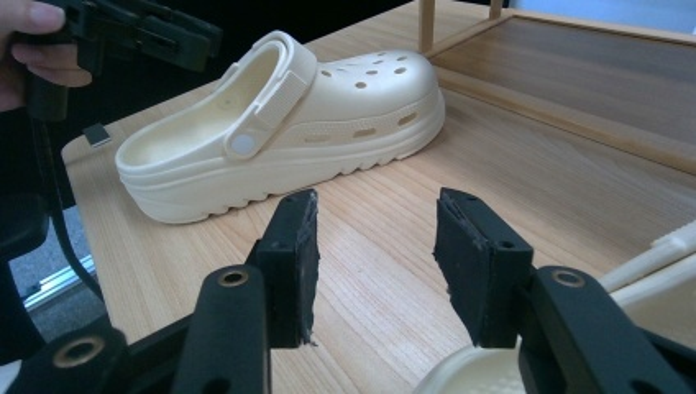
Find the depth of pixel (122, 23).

8.9 in.

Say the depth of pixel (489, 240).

3.0 in.

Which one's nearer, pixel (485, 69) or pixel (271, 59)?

Pixel (271, 59).

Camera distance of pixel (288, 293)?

2.9 in.

